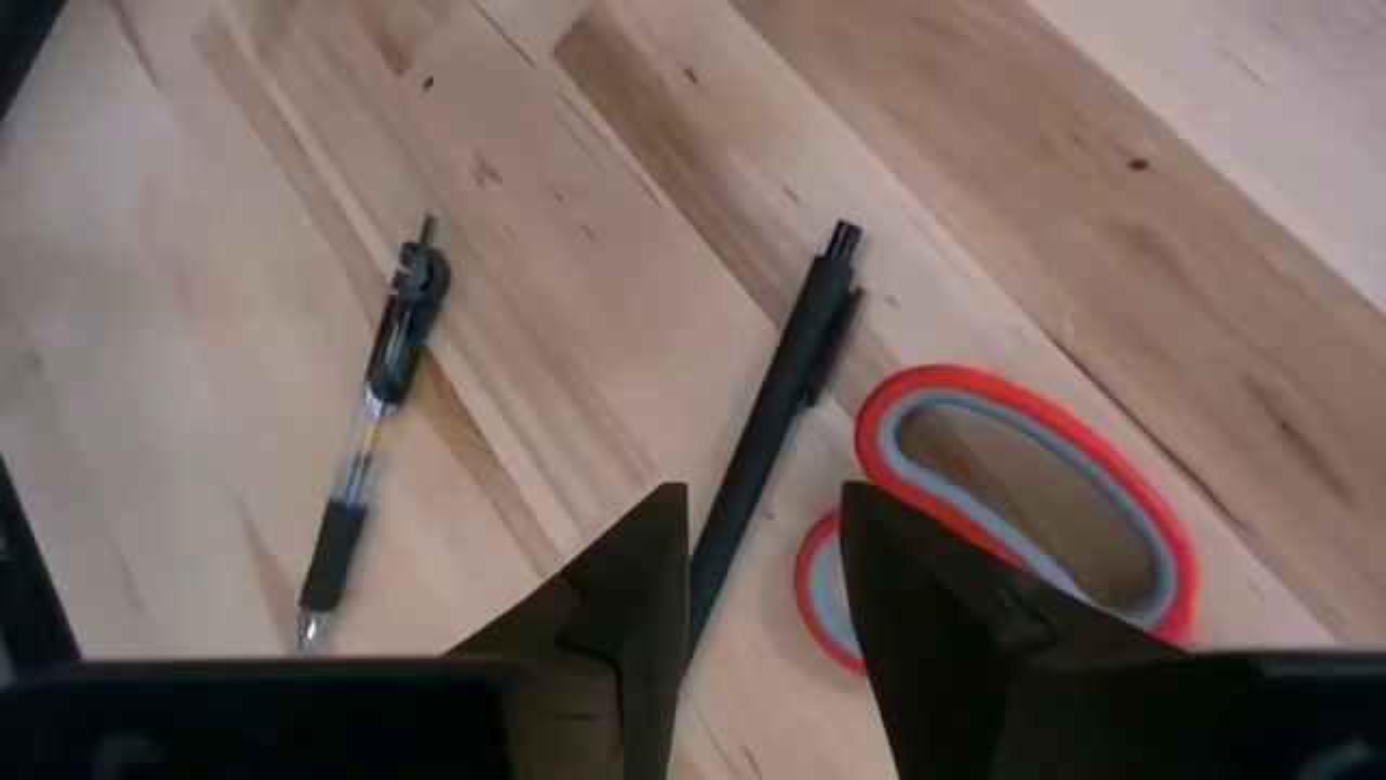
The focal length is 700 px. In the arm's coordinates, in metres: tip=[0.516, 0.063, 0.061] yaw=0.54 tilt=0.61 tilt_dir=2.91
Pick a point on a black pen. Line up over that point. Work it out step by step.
Black pen: at (791, 401)
Spot straight below the gripper: (869, 484)
Gap right in the image ≈ -0.016 m
Gap up in the image ≈ 0.019 m
Image right, in the arm's axes = (cos(yaw), sin(yaw)) = (cos(0.54), sin(0.54)) = (0.858, 0.514)
Image up, in the arm's axes = (-sin(yaw), cos(yaw)) = (-0.514, 0.858)
Move = gap right · image right + gap up · image up = -0.016 · (0.858, 0.514) + 0.019 · (-0.514, 0.858) = (-0.023, 0.008) m
New position = tip + move = (0.516, 0.063) + (-0.023, 0.008) = (0.493, 0.071) m
Distance to move = √((-0.023)² + 0.008²) = 0.024 m
Lined up to begin with (within 0.02 m)? 0.024 ≥ 0.02, so no
